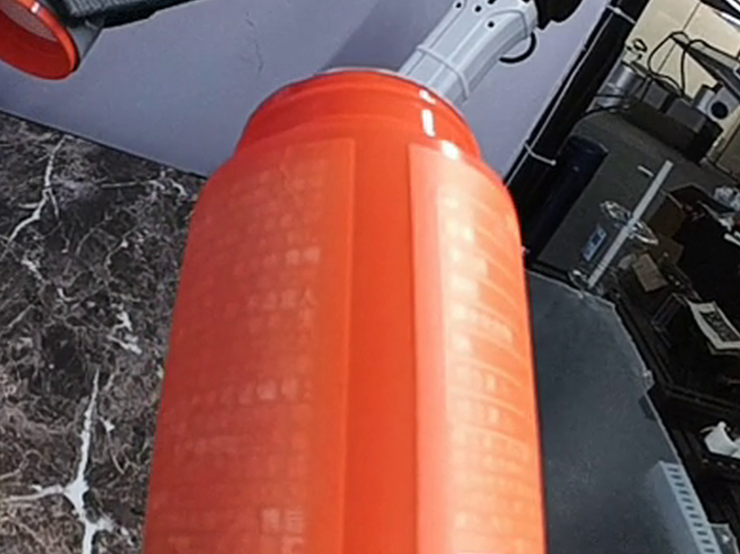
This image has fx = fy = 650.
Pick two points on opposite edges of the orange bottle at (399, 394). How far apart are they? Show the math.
Actual size ≈ 4.4 cm
Edge pixels: (164, 394), (534, 394)
Size in pixels = 534 - 164 = 370 px
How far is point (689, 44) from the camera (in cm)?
69.9
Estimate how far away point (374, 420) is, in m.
0.06
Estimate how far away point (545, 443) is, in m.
0.58
